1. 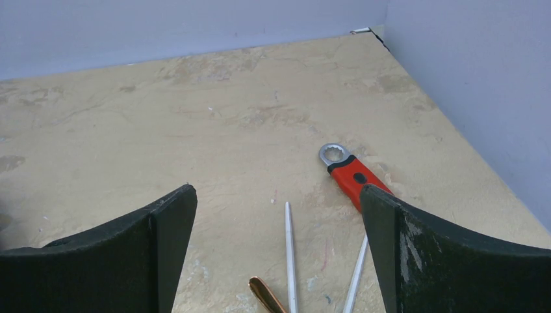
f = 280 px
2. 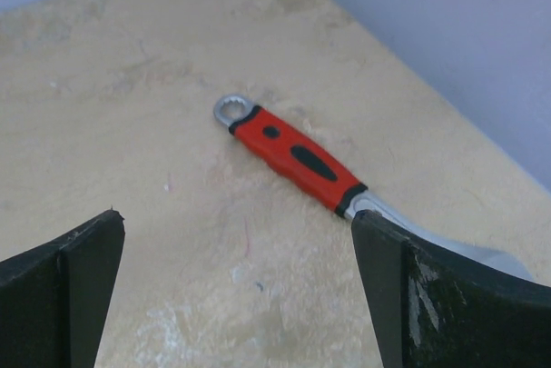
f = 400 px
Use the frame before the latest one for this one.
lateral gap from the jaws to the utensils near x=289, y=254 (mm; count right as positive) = 9
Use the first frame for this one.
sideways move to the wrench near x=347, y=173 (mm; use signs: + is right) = 67
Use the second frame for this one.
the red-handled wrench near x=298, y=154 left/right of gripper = right
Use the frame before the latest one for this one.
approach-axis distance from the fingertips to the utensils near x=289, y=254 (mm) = 6
